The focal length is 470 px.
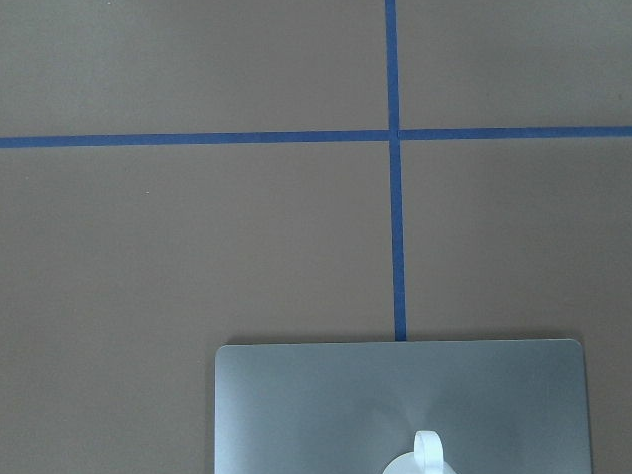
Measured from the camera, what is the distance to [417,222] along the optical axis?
16.11 inches

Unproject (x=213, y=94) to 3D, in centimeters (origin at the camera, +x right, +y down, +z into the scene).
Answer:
(-9.3, -13.0, 42.7)

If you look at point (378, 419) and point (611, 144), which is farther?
point (611, 144)

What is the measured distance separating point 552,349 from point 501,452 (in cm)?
9.4

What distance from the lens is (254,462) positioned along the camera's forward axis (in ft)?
1.249

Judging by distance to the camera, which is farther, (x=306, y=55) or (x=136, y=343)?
(x=306, y=55)

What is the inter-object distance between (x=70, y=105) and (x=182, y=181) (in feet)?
0.421

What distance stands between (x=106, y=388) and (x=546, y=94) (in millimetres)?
465

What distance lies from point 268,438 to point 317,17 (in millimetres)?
375

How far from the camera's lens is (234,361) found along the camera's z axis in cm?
39.1

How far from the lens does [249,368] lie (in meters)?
0.390

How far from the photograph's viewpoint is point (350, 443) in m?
0.381

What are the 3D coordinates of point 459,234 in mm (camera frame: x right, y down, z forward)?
(125, -2, 407)

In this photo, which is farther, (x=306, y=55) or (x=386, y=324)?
(x=306, y=55)

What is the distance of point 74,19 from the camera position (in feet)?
1.441

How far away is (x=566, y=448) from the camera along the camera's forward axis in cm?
37.5

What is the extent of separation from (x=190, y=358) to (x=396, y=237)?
206mm

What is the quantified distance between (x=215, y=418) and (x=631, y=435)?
346 millimetres

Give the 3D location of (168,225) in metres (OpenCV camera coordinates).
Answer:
(-0.130, -0.010, 0.414)

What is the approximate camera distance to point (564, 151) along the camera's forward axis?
41.3 cm

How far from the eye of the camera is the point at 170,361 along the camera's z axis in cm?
40.0
